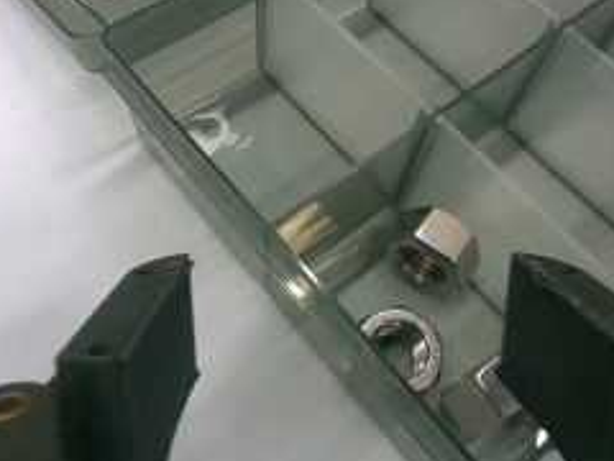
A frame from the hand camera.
Q: How far are the point at (x=602, y=62) and the point at (x=392, y=439) from each other?
A. 0.108 metres
B. 0.260 metres
C. 0.404 metres
D. 0.168 metres
A: A.
Q: What's the distance from my viewpoint to the point at (x=392, y=439)?
A. 0.081 metres
B. 0.223 metres
C. 0.134 metres
D. 0.370 metres
A: C.
Q: What's the distance to the point at (x=21, y=272) from the camera position?
A. 0.098 metres
B. 0.065 metres
C. 0.219 metres
D. 0.147 metres
A: D.
Q: Quick check: how far is the point at (x=57, y=96) from the point at (x=313, y=80)?
A. 0.040 metres
B. 0.080 metres
A: B.
Q: Kindly provide the distance between the point at (x=548, y=52) and the point at (x=21, y=272).
A. 0.152 metres
B. 0.100 metres
C. 0.066 metres
A: A.
Q: What distance is the point at (x=313, y=80) from the camera at?
A. 0.160 metres
B. 0.330 metres
C. 0.078 metres
A: A.
